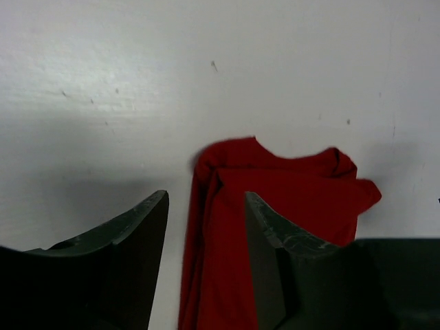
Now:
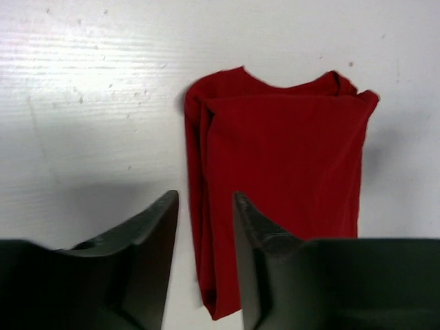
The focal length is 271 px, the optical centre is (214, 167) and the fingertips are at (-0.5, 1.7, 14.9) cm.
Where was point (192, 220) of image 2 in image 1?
[183, 273]
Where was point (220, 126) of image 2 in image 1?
[227, 193]
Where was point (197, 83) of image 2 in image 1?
[211, 148]
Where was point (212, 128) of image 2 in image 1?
[218, 195]
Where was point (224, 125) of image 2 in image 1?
[231, 193]
